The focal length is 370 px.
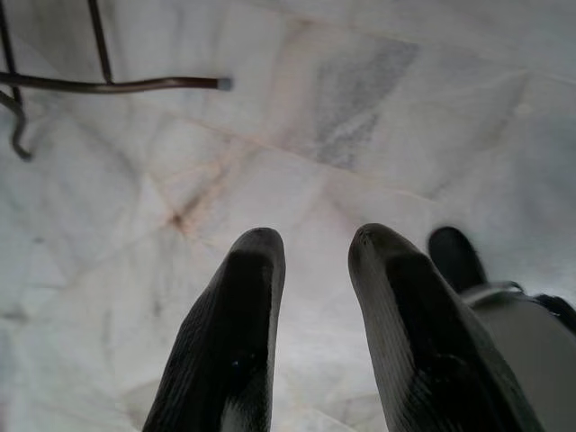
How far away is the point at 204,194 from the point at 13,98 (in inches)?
18.53

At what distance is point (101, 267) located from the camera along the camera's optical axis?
36.36 inches

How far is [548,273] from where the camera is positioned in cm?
59.1

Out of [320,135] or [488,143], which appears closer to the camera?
[488,143]

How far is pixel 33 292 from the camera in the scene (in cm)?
101.0

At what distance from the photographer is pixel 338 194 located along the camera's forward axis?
701mm

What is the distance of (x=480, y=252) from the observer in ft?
2.046

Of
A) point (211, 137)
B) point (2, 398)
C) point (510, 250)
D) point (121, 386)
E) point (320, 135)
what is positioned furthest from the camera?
point (2, 398)

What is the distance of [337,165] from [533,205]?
33.6 centimetres

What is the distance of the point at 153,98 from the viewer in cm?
85.9

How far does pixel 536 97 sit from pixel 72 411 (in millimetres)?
1283

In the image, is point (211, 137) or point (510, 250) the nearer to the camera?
point (510, 250)

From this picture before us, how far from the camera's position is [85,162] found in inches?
36.47

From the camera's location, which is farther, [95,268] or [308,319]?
[95,268]

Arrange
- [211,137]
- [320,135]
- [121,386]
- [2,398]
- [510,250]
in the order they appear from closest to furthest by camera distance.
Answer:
[510,250] → [320,135] → [211,137] → [121,386] → [2,398]

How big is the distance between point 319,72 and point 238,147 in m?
0.226

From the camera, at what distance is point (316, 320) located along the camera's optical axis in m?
0.720

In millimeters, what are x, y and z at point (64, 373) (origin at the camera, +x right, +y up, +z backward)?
(-616, -425, -983)

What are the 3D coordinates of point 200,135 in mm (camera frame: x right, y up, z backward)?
(-205, 183, -818)

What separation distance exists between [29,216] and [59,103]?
323mm

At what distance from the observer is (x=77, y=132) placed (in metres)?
0.931

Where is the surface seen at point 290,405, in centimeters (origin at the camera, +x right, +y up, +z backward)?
(-0.3, -38.7, -74.7)

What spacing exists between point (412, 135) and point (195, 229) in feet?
1.634
